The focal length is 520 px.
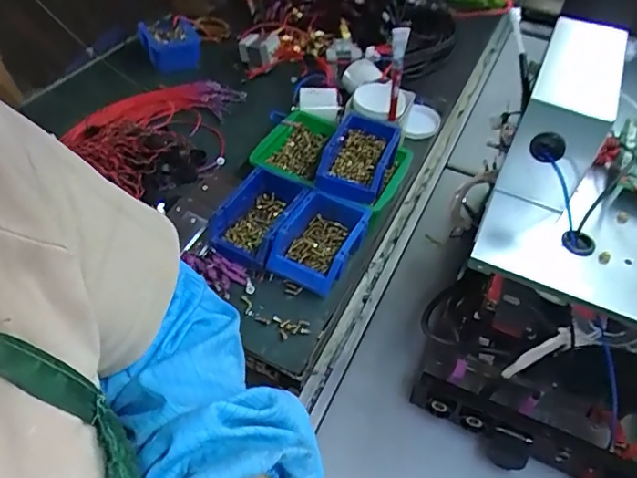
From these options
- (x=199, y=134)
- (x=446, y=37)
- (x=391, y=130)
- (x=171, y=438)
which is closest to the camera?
(x=171, y=438)

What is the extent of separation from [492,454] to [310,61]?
0.896 m

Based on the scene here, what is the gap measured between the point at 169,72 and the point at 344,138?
462 millimetres

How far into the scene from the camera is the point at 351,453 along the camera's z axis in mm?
679

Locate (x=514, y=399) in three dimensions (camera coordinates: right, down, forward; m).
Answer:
(0.242, 0.197, 0.648)

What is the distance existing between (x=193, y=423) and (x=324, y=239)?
2.014ft

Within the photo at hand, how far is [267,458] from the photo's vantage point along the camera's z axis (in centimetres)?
25.8

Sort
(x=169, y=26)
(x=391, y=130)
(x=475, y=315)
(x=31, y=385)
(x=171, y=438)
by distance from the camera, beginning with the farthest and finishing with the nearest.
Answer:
(x=169, y=26)
(x=391, y=130)
(x=475, y=315)
(x=171, y=438)
(x=31, y=385)

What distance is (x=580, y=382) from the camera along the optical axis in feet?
2.270

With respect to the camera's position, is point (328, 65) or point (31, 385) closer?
point (31, 385)

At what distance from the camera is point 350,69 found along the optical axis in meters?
1.172

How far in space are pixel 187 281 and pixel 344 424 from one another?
1.492ft

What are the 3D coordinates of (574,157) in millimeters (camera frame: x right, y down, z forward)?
(250, -80, 513)

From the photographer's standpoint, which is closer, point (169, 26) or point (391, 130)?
point (391, 130)

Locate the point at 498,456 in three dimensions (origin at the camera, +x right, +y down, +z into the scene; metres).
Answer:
(0.221, 0.266, 0.643)

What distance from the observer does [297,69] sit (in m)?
1.217

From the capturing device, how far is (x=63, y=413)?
20.8 cm

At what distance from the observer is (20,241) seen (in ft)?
0.651

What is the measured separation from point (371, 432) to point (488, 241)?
1.056 feet

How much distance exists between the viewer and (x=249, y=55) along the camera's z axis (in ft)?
3.886

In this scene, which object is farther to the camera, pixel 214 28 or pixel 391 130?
pixel 214 28

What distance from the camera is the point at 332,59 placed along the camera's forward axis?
1.201m

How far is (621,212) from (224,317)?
0.415 m
